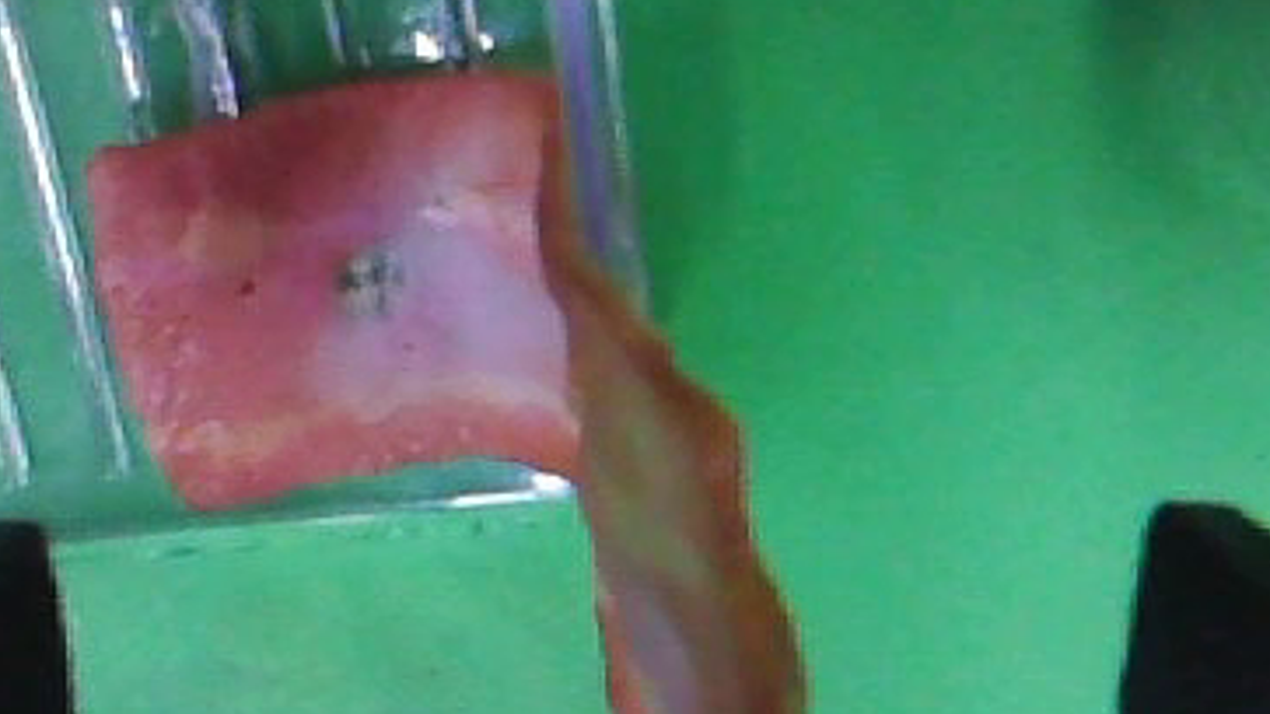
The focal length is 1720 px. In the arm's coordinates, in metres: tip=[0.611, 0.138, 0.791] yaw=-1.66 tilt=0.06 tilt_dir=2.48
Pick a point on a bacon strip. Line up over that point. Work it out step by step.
Bacon strip: at (358, 299)
Where the gripper would land: (602, 261)
Gap right in the image ≈ -0.025 m
Gap up in the image ≈ -0.003 m
Image right, in the arm's axes = (cos(yaw), sin(yaw)) = (cos(-1.66), sin(-1.66)) = (-0.089, -0.996)
Image up, in the arm's axes = (-sin(yaw), cos(yaw)) = (0.996, -0.089)
Move = gap right · image right + gap up · image up = -0.025 · (-0.089, -0.996) + (-0.003) · (0.996, -0.089) = (-0.001, 0.025) m
Goal = tip + move = (0.611, 0.138) + (-0.001, 0.025) = (0.610, 0.163) m
Distance to move = √((-0.001)² + 0.025²) = 0.025 m
Lined up to begin with (within 0.02 m)? 0.025 ≥ 0.02, so no
